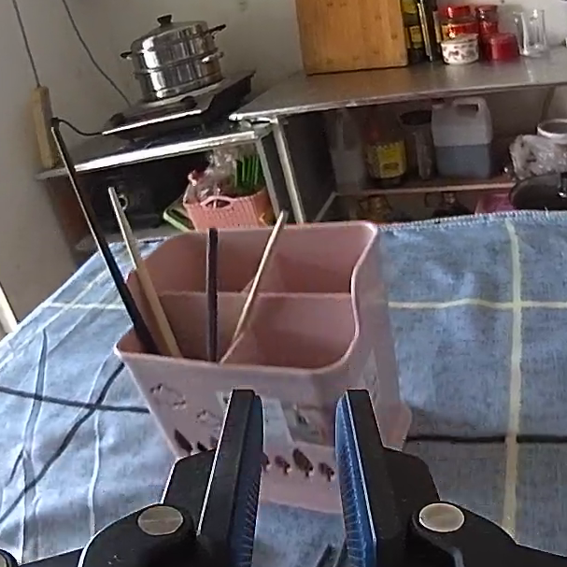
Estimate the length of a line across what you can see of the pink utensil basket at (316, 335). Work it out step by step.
True size ≈ 17.0 cm
Opposite edges: (253, 229), (270, 501)
Size in pixels = √((270 - 253)² + (501 - 229)²) = 273 px
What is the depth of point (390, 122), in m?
1.532
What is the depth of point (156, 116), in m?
1.388
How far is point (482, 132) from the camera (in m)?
1.436
